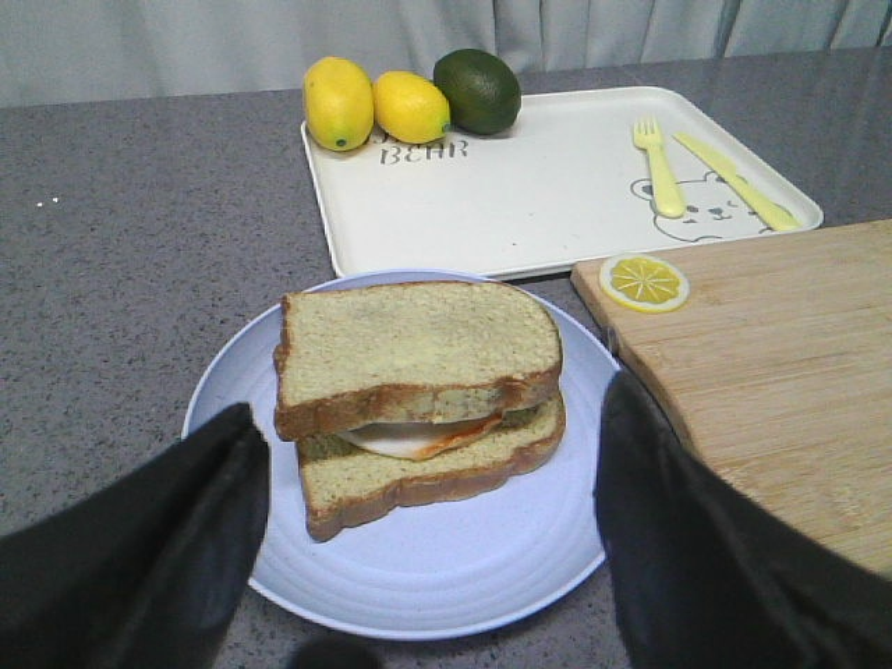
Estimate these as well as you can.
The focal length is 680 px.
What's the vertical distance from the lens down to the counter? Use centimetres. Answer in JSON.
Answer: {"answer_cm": 29}
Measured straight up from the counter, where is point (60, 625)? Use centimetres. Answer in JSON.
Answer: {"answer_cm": 23}
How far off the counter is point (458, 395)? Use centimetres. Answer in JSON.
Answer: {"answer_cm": 6}
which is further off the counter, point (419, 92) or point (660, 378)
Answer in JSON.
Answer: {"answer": "point (419, 92)"}
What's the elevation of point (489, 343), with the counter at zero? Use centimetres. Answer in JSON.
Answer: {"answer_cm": 6}
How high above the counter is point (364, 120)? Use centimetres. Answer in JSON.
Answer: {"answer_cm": 3}
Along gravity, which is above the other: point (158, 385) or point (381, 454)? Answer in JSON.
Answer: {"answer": "point (381, 454)"}
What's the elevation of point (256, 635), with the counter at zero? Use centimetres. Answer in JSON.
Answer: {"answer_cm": 0}
